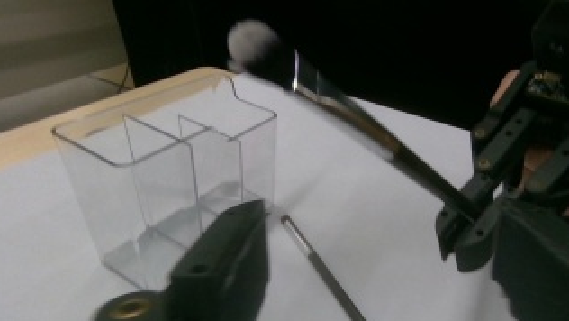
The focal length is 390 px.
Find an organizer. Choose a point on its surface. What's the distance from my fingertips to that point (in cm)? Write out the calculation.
Where the fingertips would meet: pixel (377, 228), depth ≈ 11.4 cm
Organizer: pixel (168, 155), depth ≈ 21.2 cm
Forward = object depth - fingertip depth = 21.2 - 11.4 = 9.8 cm
Right of the fingertips ≈ -10.5 cm
Down from the fingertips ≈ -3.3 cm
Total distance = √(forward² + right² + down²) = √(9.8² + (-10.5)² + (-3.3)²) = 14.7 cm
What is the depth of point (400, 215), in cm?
35.2
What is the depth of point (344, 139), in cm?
45.1
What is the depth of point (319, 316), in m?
0.255
